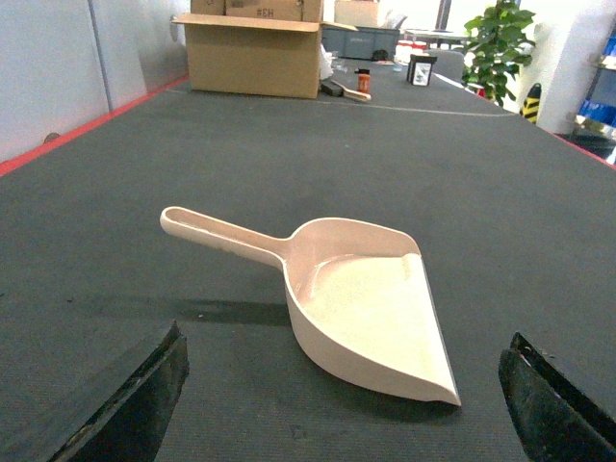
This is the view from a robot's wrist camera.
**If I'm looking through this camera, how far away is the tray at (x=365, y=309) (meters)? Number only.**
0.42

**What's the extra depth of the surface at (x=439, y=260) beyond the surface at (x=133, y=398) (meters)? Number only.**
0.45

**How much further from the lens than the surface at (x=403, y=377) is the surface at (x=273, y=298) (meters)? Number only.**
0.12

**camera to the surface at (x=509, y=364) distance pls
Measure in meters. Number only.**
0.10

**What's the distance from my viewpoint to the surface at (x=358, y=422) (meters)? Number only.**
0.31

